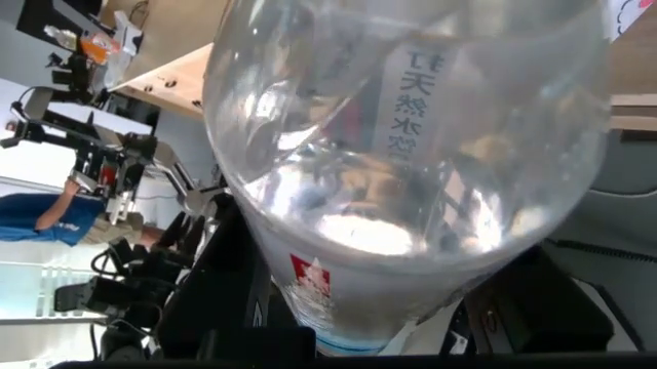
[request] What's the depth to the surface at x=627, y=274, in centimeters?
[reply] 83.2
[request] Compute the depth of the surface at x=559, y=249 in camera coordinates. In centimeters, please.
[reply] 95.7
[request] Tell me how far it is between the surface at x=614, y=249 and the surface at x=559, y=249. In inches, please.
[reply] 4.9
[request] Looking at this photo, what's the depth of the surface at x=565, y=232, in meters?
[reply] 0.960
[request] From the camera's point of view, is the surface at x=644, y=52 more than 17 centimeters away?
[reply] Yes.
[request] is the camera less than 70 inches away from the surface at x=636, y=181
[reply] Yes.
